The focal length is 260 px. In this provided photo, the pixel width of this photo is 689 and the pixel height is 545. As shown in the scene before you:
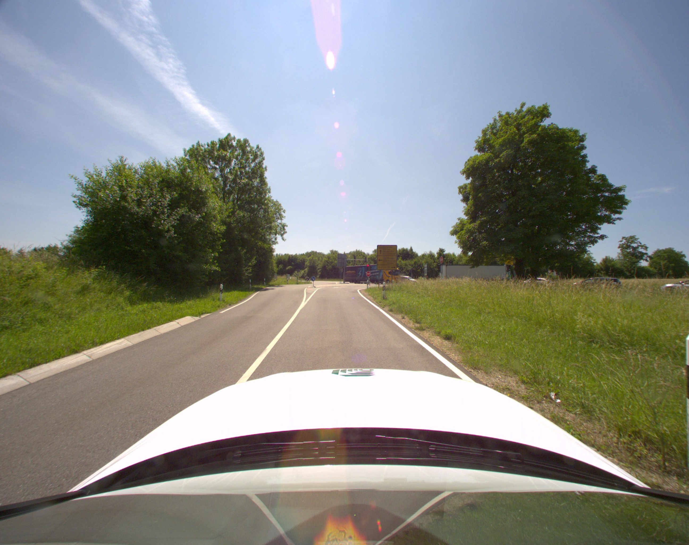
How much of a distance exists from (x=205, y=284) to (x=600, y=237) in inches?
1297

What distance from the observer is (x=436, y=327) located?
6929mm

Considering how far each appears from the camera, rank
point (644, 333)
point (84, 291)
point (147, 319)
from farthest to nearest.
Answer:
point (84, 291) > point (147, 319) > point (644, 333)

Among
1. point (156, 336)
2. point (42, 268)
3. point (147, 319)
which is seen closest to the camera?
point (156, 336)

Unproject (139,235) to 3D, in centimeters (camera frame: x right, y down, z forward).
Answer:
(-1077, -180, 1327)

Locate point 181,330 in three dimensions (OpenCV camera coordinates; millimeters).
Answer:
(-4646, 1623, 7118)

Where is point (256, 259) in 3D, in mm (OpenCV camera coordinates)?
(-13707, -1604, 37918)

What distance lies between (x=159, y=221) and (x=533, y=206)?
22.3m

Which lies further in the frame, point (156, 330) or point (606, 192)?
point (606, 192)

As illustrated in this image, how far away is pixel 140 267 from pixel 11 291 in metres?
8.41

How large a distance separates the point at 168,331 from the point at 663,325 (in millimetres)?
10818

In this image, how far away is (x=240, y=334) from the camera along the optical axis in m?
6.52

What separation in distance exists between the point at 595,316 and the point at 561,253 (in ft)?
50.7

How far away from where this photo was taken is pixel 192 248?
16.6m

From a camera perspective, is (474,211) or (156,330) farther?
(474,211)

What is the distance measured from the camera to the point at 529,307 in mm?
7678

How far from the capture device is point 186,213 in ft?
43.5

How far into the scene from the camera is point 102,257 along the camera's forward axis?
42.0ft

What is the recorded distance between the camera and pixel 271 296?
679 inches

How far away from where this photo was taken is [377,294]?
1719cm

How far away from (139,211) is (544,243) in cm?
2366

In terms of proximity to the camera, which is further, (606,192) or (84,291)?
(606,192)

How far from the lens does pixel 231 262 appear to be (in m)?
28.5
